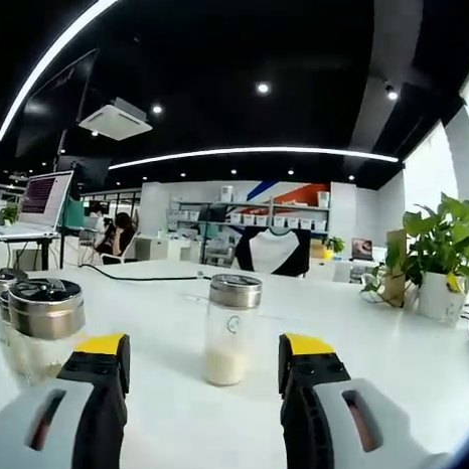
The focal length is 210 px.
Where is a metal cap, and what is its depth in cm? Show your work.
Pixel: (231, 291)
Edges: (211, 289), (261, 294)
Apparent size = √((261 − 211)² + (294 − 289)²) = 50 px
Real size ≈ 4.9 cm
Distance = focal length × real size / apparent size = 210 × 4.9 / 50 = 20.6 cm
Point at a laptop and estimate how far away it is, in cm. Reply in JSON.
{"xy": [46, 190], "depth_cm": 66.8}
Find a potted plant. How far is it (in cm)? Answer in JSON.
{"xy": [334, 246], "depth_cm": 258.0}
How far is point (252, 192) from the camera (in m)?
5.218
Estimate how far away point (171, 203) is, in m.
5.511
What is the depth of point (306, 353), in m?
0.079
